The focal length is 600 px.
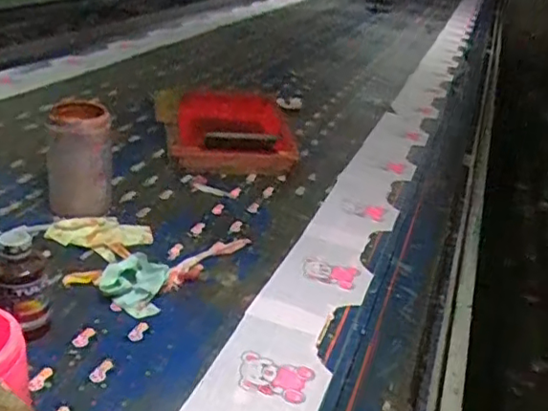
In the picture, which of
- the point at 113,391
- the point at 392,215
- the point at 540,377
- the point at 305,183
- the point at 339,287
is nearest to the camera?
the point at 113,391

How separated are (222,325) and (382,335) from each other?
0.695ft

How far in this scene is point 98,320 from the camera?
767 millimetres

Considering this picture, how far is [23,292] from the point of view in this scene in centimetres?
70.4

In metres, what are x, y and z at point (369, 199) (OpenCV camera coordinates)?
(0.200, -0.013, 1.248)

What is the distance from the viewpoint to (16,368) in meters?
0.471

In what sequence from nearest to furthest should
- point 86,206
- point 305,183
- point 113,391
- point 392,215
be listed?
point 113,391 → point 86,206 → point 392,215 → point 305,183

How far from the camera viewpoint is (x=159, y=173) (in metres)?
1.176

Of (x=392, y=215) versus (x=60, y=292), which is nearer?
(x=60, y=292)

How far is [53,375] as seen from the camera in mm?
678

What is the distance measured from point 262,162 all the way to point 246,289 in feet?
1.389

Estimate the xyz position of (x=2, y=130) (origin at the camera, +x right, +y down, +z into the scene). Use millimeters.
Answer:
(-585, -162, 1315)

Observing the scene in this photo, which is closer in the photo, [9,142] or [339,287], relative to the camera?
[339,287]

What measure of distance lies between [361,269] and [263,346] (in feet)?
0.833

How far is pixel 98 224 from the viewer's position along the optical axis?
0.942 metres

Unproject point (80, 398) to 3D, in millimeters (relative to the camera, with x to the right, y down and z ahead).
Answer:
(-206, 206, 649)

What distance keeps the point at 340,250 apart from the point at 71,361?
0.473 m

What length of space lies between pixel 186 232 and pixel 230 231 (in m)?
0.073

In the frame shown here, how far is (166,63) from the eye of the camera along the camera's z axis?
206.8 centimetres

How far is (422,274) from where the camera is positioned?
1015 mm

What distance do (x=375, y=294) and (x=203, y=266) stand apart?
26.1 centimetres

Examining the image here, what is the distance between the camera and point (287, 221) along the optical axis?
105.1 centimetres

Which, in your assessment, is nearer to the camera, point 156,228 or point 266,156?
point 156,228
